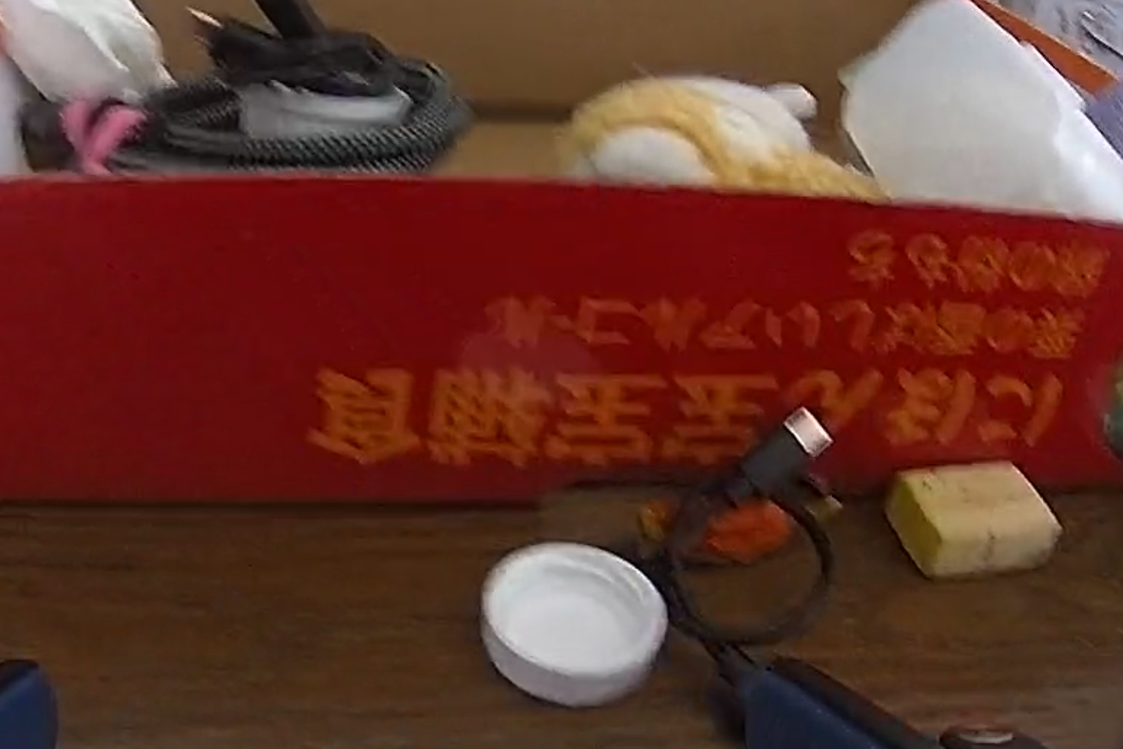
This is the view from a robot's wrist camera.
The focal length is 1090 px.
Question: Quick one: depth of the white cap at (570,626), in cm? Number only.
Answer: 17.6

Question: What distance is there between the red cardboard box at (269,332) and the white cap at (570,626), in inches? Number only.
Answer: 2.8

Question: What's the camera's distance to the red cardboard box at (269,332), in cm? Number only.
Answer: 18.3

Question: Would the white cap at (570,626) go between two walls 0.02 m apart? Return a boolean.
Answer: False

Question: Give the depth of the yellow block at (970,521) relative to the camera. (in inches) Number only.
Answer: 7.7

